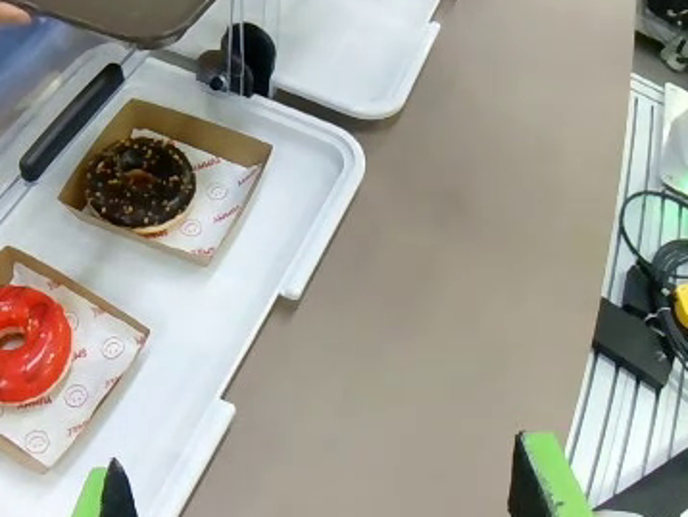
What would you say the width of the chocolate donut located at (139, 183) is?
9.1 centimetres
